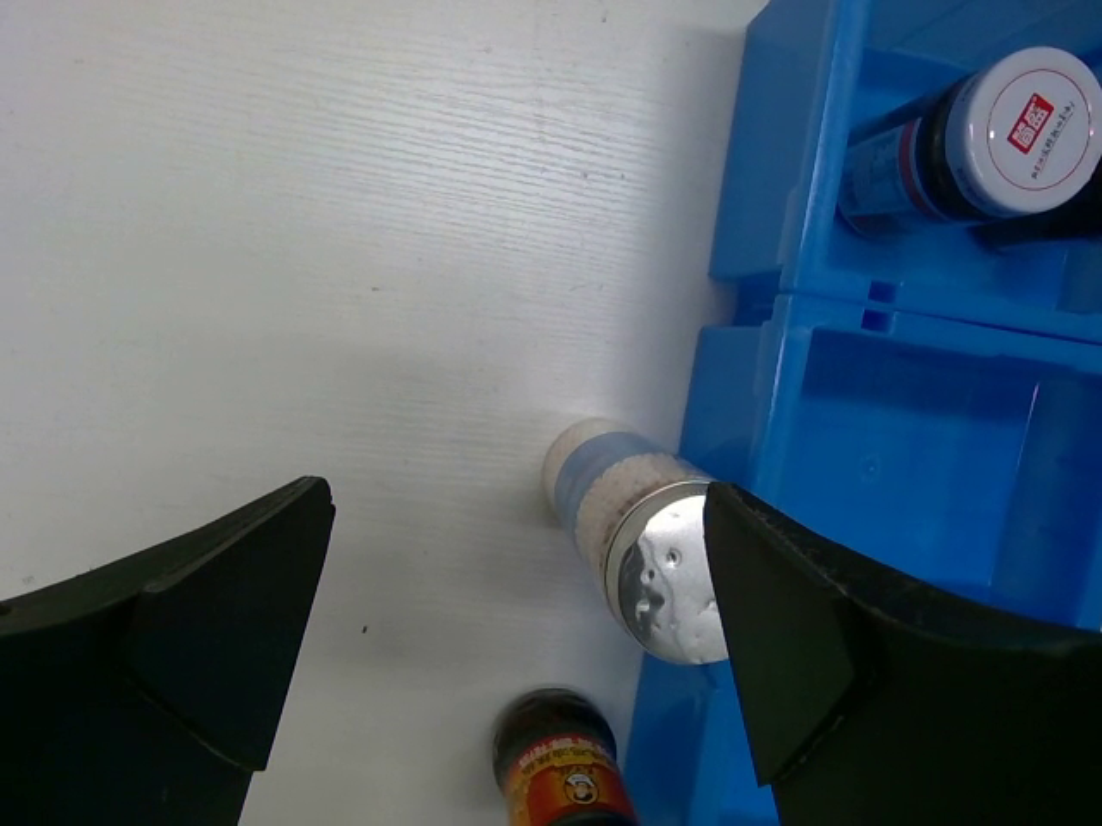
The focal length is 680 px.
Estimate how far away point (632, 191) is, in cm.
33.6
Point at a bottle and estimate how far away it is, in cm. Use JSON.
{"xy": [1004, 145], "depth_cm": 25.6}
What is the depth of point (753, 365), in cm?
27.7
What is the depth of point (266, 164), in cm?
31.0
